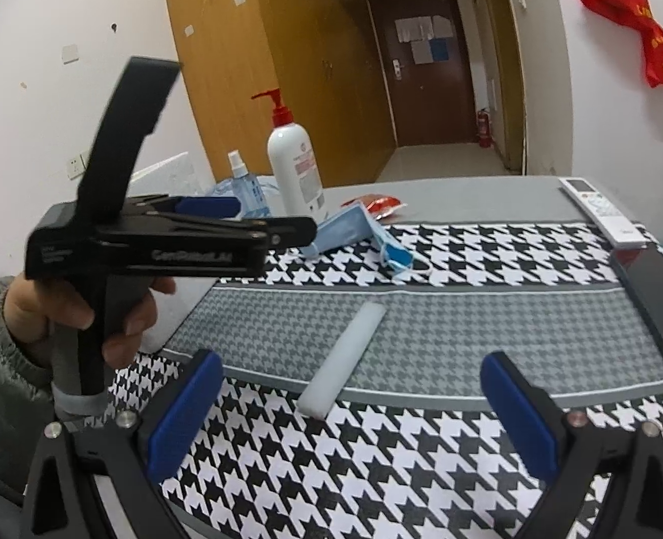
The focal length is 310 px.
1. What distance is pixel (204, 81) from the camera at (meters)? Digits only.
1.352
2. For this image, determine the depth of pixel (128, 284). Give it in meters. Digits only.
0.142
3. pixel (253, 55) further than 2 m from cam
nope
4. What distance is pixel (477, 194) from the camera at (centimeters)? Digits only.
40.4
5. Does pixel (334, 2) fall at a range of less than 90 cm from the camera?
nope
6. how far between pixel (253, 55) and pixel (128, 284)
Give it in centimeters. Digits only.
150.8
